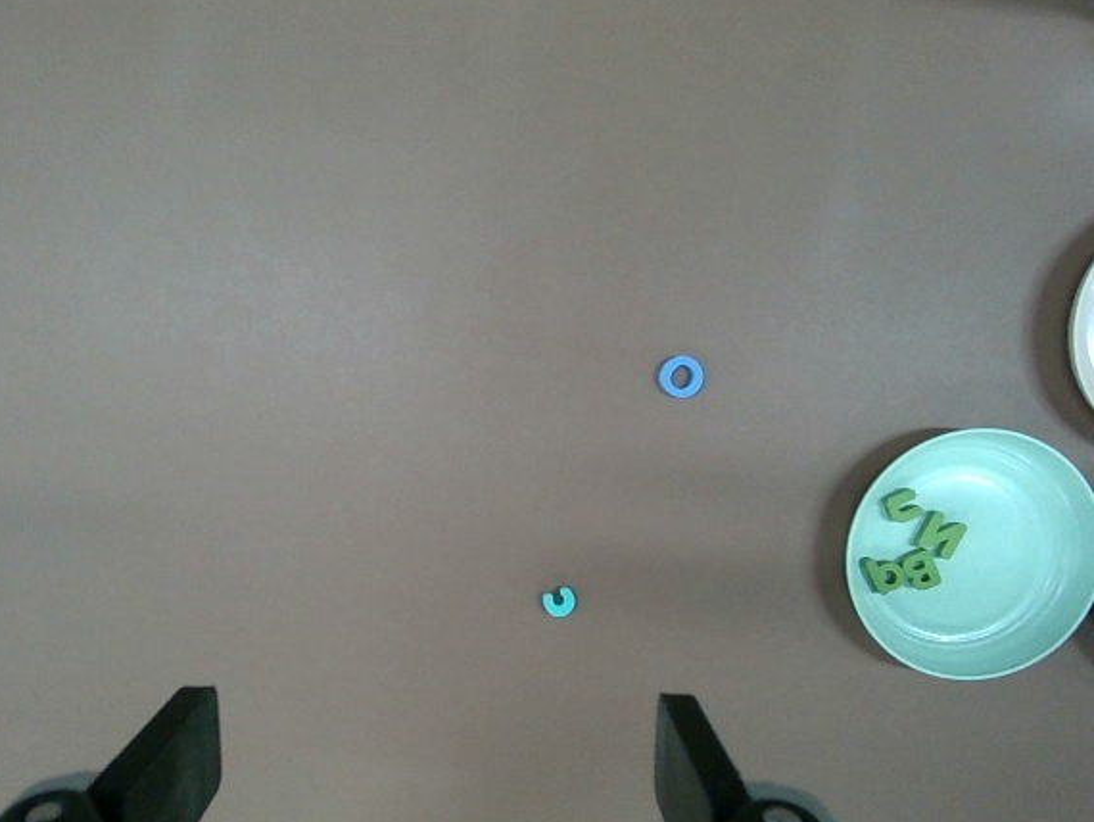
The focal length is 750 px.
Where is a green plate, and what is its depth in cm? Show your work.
Location: (1014, 592)
Edge pixels: (970, 431), (970, 678)
Size in pixels = 678 - 431 = 247 px
True size ≈ 19.6 cm
Depth = focal length × true size / size in pixels = 750 × 19.6 / 247 = 59.5 cm
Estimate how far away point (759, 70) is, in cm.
56.4
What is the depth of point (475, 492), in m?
0.598
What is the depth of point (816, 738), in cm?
61.2
